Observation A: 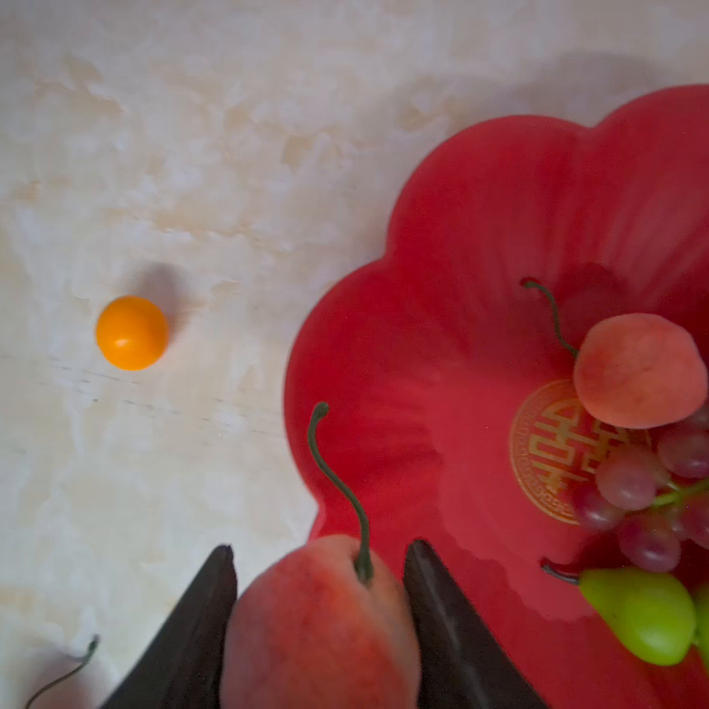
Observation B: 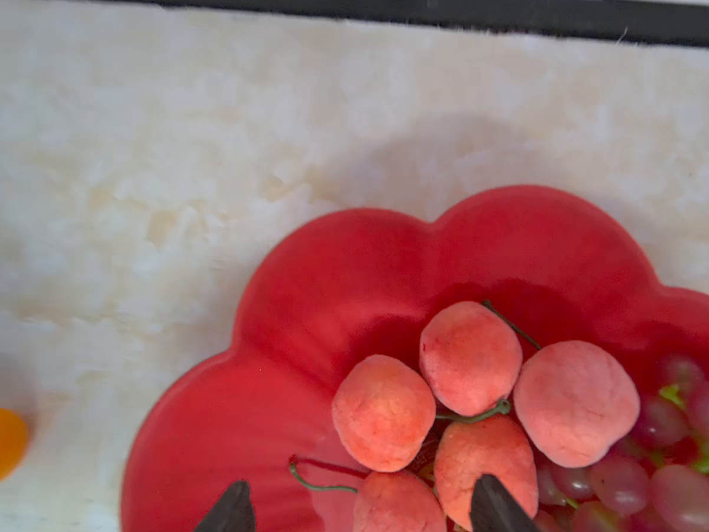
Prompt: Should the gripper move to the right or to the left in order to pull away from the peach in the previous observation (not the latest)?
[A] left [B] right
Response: A

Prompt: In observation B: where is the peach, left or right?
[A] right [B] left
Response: A

